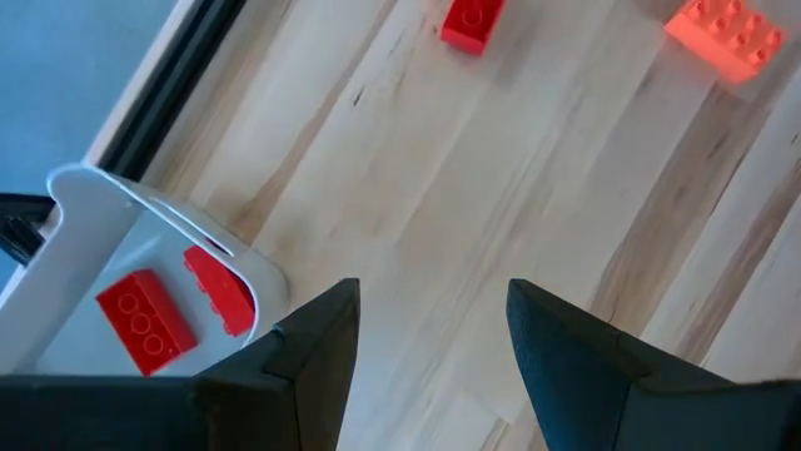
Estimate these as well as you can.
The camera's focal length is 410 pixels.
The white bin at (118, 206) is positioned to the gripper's left.
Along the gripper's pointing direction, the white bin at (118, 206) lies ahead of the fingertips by 155 mm.
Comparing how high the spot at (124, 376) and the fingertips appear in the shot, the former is lower.
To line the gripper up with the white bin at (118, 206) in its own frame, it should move 198 mm left and 20 mm down.
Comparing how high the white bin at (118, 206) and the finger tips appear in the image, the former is higher.
